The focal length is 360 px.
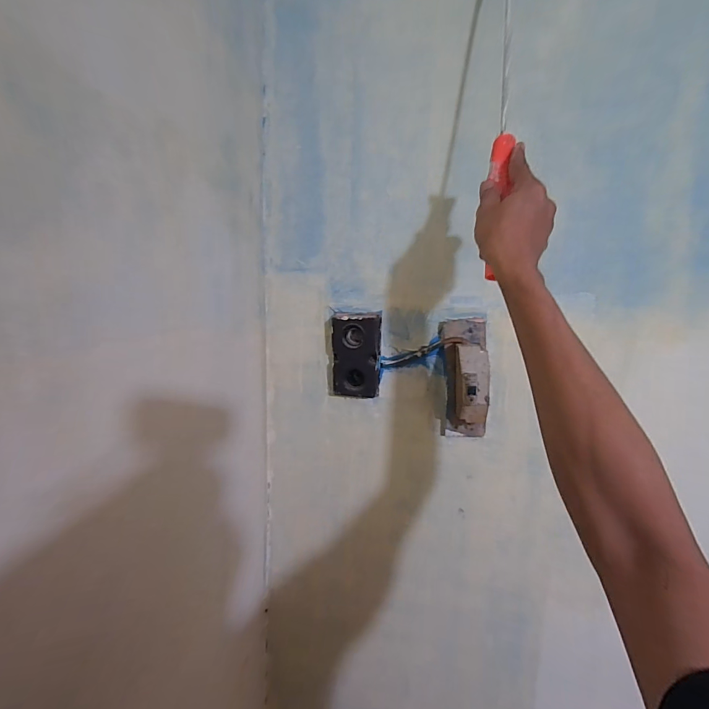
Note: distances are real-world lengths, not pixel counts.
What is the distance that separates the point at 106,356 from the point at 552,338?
1.304ft

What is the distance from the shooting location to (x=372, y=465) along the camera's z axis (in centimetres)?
64.3

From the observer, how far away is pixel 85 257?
0.313m

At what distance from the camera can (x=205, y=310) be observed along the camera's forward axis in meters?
0.471

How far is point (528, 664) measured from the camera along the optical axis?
64.0cm

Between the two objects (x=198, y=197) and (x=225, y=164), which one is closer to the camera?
(x=198, y=197)

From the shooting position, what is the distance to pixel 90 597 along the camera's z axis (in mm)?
337

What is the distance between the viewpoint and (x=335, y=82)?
0.560 meters

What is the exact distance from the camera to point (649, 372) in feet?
1.823

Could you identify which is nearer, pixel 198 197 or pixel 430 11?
pixel 198 197

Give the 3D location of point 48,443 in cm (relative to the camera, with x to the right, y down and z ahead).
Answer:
(-24.3, 7.1, 28.7)

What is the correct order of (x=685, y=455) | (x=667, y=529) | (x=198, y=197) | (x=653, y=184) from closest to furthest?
(x=667, y=529) < (x=198, y=197) < (x=653, y=184) < (x=685, y=455)

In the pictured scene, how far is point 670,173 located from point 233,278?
2.063 feet

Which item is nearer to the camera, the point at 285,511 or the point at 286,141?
the point at 286,141

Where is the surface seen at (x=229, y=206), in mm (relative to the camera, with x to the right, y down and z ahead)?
(-179, -212, 520)

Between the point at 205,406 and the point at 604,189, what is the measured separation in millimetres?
639

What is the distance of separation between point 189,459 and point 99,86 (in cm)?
39.2

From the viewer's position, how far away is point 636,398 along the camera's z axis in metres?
0.570

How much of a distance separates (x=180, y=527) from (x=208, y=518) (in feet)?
0.195

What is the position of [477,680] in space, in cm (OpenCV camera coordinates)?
(22.6, 59.7, 66.3)

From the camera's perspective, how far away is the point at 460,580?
2.107 feet

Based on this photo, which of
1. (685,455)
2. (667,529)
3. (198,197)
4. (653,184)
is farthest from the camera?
(685,455)

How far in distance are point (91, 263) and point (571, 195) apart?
61.4 cm
